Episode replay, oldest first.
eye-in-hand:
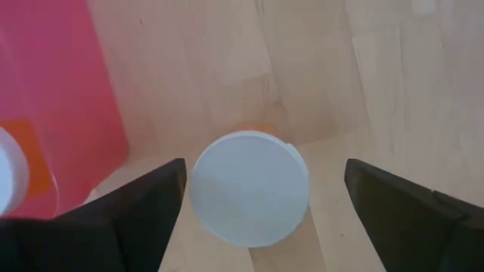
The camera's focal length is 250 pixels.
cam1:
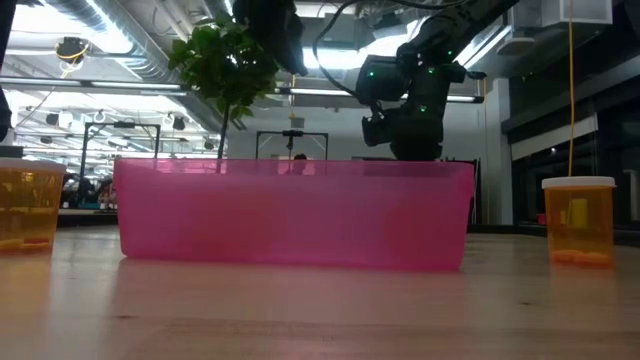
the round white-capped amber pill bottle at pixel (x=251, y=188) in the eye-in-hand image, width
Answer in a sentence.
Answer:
A gripper closing on the round white-capped amber pill bottle at pixel (x=251, y=188) in the eye-in-hand image needs an opening of about 44 millimeters.
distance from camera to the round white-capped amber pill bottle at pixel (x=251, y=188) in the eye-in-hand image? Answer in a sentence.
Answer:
The round white-capped amber pill bottle at pixel (x=251, y=188) in the eye-in-hand image is at a depth of 92 millimeters.
